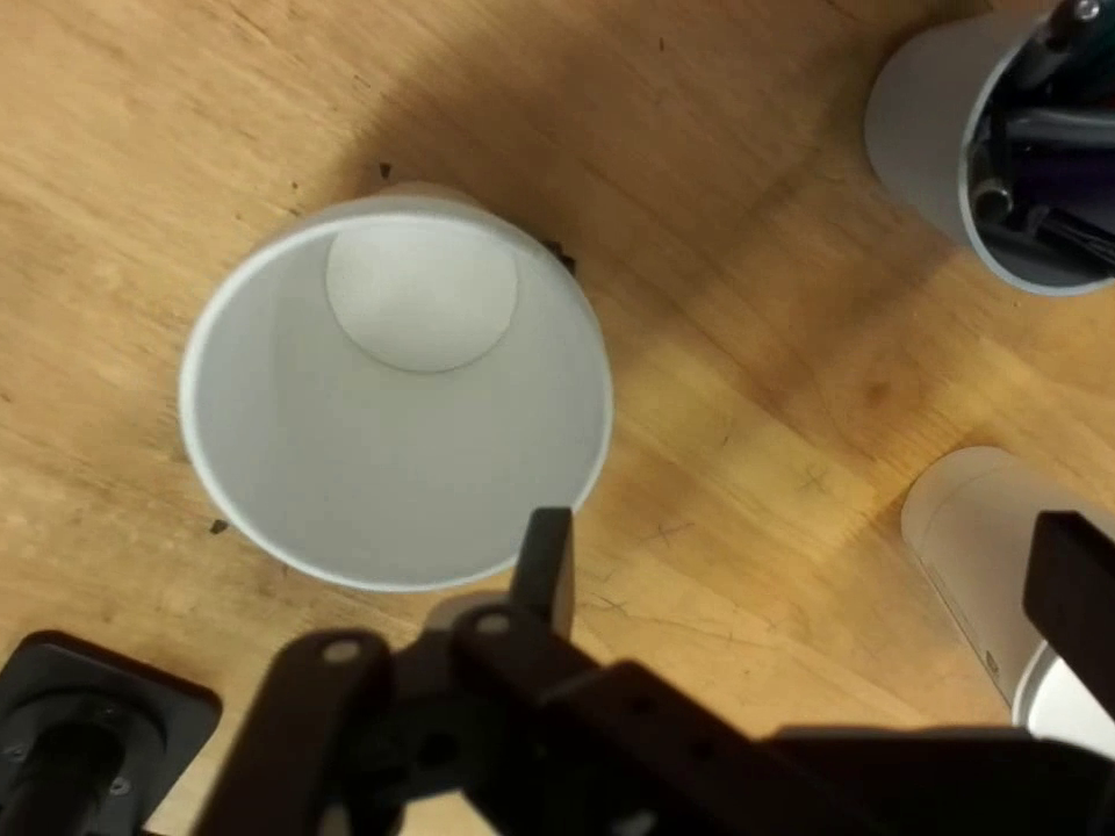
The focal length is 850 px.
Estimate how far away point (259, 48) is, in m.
0.25
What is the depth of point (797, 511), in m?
0.36
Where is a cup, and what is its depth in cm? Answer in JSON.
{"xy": [400, 390], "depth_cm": 27.4}
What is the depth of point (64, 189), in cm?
25.4
